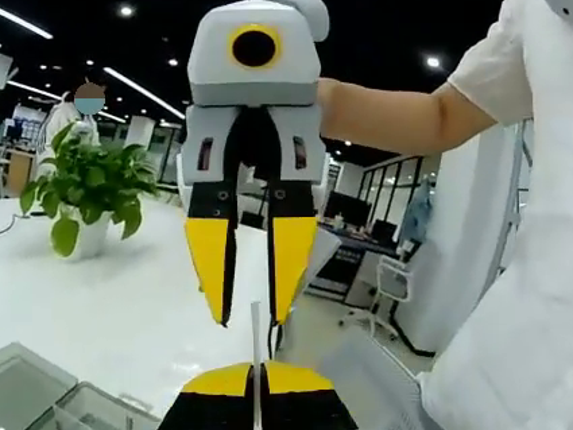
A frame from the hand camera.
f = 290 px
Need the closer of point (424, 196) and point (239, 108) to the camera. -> point (239, 108)
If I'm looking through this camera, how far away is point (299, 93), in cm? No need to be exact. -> 16
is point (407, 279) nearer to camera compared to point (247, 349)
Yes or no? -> No.
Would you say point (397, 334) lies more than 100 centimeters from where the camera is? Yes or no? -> Yes.
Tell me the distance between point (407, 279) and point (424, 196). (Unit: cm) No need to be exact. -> 92
